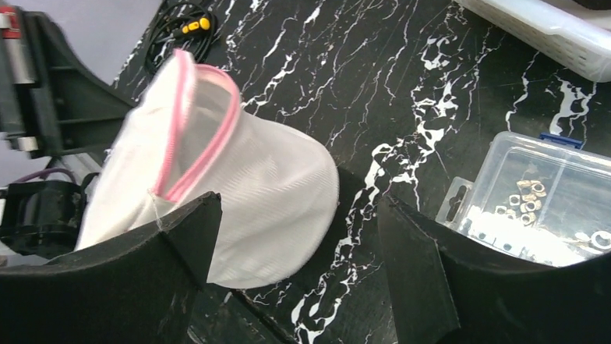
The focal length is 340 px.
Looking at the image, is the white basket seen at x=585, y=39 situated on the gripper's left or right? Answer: right
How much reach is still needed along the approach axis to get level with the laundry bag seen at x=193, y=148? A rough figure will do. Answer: 2 inches
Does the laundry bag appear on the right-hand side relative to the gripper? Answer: nope
